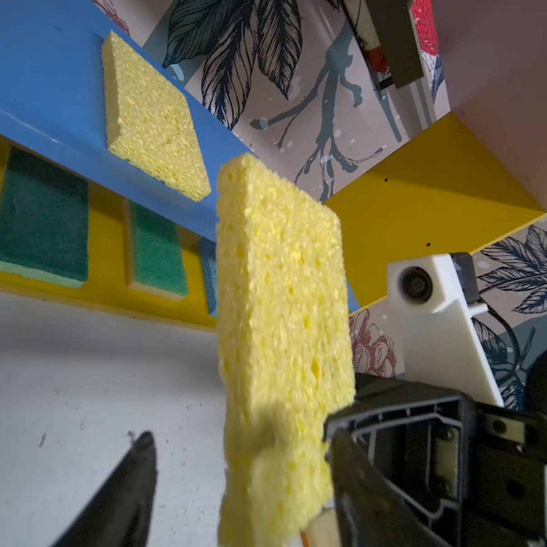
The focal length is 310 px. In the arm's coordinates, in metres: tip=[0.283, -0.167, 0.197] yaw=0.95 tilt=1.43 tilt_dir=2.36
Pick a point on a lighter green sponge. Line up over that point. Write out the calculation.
Lighter green sponge: pixel (159, 256)
Where the gripper would land: (242, 441)
Error right in the image ≈ 0.019 m, ignoring height (the point only appears left of the landing spot because of the viewpoint)
Error up in the image ≈ 0.238 m
Image right, in the arm's axes = (cos(yaw), sin(yaw)) = (cos(0.95), sin(0.95)) = (0.582, 0.813)
Image up, in the arm's axes = (-sin(yaw), cos(yaw)) = (-0.813, 0.582)
Move = error right · image right + error up · image up = 0.019 · (0.582, 0.813) + 0.238 · (-0.813, 0.582) = (-0.182, 0.154) m
Target = tip + move = (0.283, -0.167) + (-0.182, 0.154) = (0.101, -0.013) m
Length of the move = √((-0.182)² + 0.154²) = 0.238 m
Lined up before the move (within 0.02 m)? 0.238 ≥ 0.02, so no
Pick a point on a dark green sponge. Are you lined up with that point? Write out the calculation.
Dark green sponge: pixel (38, 222)
Where the gripper would land: (242, 441)
Error right in the image ≈ -0.089 m
Error up in the image ≈ 0.179 m
Image right, in the arm's axes = (cos(yaw), sin(yaw)) = (cos(0.95), sin(0.95)) = (0.582, 0.813)
Image up, in the arm's axes = (-sin(yaw), cos(yaw)) = (-0.813, 0.582)
Move = error right · image right + error up · image up = -0.089 · (0.582, 0.813) + 0.179 · (-0.813, 0.582) = (-0.197, 0.032) m
Target = tip + move = (0.283, -0.167) + (-0.197, 0.032) = (0.086, -0.135) m
Length of the move = √((-0.197)² + 0.032²) = 0.200 m
Lined up (within 0.02 m)? 0.200 ≥ 0.02, so no
